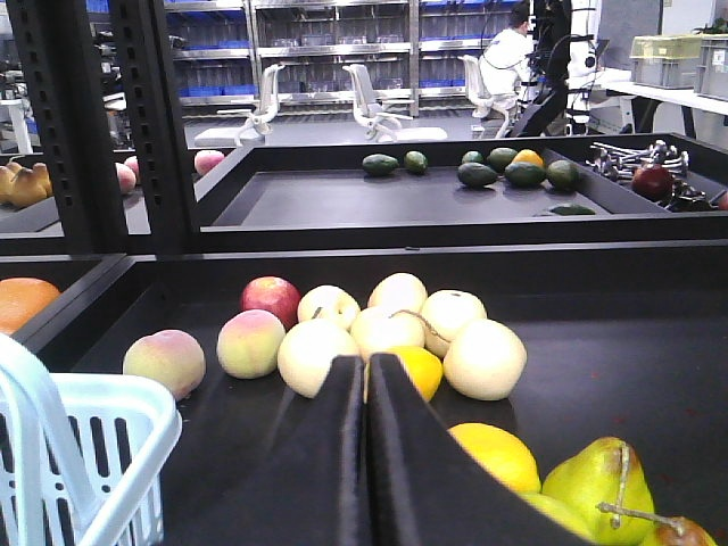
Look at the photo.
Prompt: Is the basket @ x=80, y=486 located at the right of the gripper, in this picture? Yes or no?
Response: No

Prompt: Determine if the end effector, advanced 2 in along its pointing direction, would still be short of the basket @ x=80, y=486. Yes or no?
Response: Yes

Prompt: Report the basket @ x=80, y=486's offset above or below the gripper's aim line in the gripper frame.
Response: 4.7 in down

